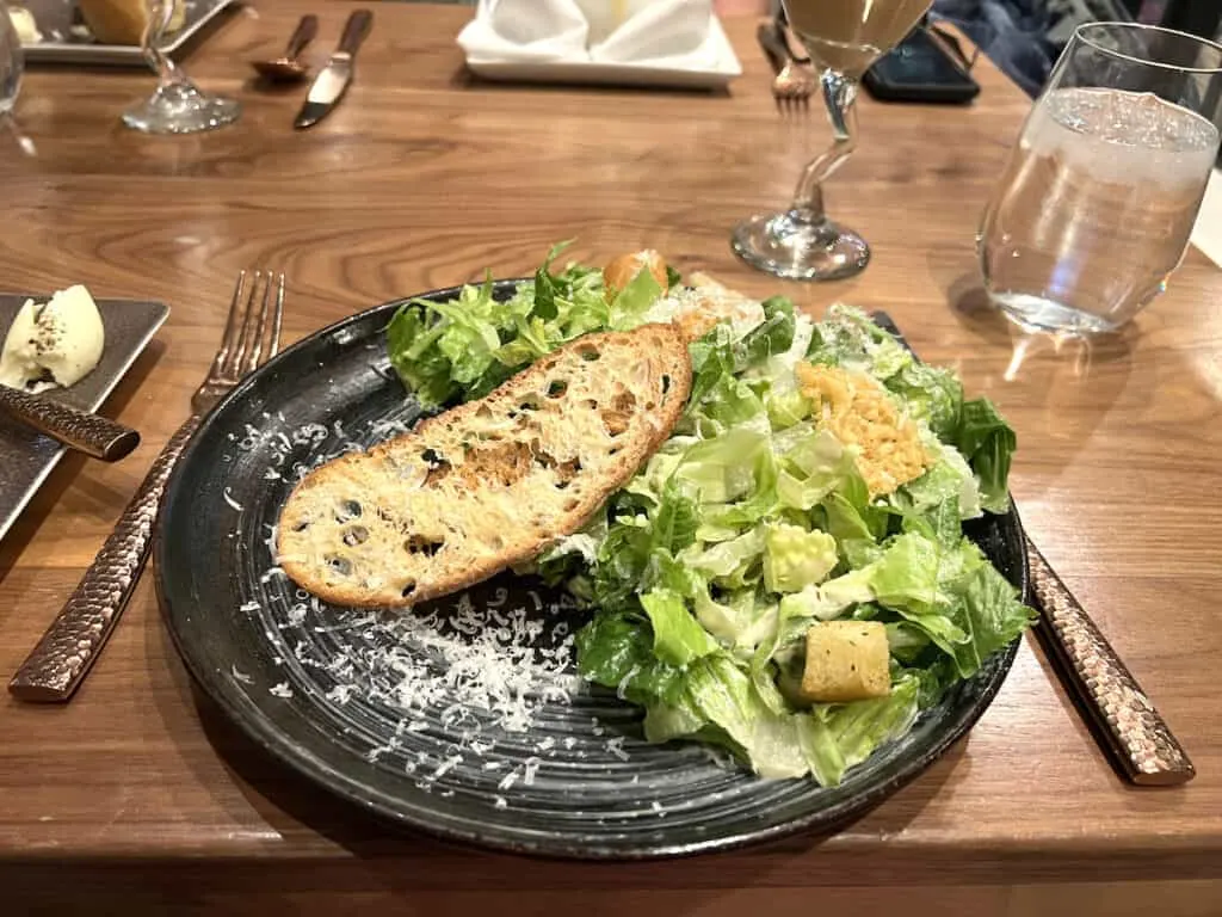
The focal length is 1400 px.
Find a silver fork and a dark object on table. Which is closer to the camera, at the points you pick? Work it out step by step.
Silver fork: at (144, 505), depth ≈ 46.8 cm
Dark object on table: at (380, 660), depth ≈ 42.0 cm
Compare the depths: 42.0 < 46.8
Answer: dark object on table
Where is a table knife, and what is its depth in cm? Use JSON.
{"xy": [1099, 671], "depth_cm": 43.5}
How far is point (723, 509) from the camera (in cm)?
45.3
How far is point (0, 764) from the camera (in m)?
0.394
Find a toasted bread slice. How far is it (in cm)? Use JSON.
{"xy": [487, 474], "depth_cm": 47.1}
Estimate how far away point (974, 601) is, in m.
0.420
